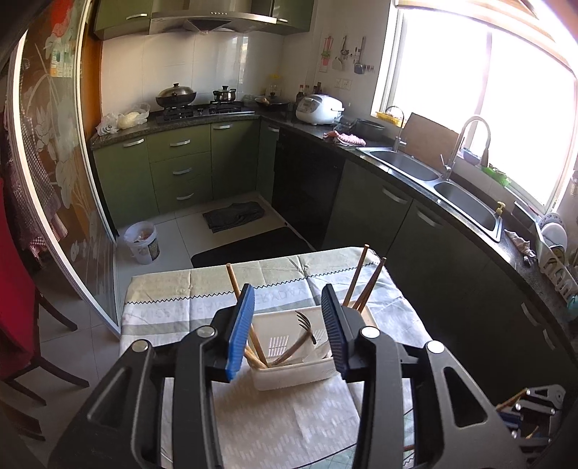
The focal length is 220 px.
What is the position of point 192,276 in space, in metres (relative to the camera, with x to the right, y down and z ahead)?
(-0.200, 0.084, 0.434)

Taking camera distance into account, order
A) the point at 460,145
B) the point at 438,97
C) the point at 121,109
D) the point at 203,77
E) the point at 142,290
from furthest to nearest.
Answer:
the point at 203,77 → the point at 121,109 → the point at 438,97 → the point at 460,145 → the point at 142,290

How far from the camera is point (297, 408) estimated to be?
26.4cm

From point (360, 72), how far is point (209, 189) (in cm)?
151.0

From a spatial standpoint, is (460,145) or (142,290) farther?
(460,145)

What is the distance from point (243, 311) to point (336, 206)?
1.15m

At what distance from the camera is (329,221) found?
4.190 feet

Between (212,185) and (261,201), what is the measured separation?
0.47 meters

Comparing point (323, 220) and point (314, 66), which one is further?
point (314, 66)

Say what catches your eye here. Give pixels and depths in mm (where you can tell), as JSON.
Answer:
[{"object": "metal fork", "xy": [309, 332], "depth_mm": 229}, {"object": "white plastic rectangular utensil holder", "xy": [289, 375]}]

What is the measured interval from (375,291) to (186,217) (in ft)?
5.37

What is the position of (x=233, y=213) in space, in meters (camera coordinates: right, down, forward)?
(-0.440, -0.194, 1.801)

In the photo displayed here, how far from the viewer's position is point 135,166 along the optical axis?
1.21m

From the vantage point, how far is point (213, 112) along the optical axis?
4.684ft

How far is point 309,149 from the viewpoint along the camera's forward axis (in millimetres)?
1213

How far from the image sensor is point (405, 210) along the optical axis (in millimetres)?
829

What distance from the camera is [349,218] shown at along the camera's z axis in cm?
113.3

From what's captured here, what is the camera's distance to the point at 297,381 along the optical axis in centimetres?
26.3
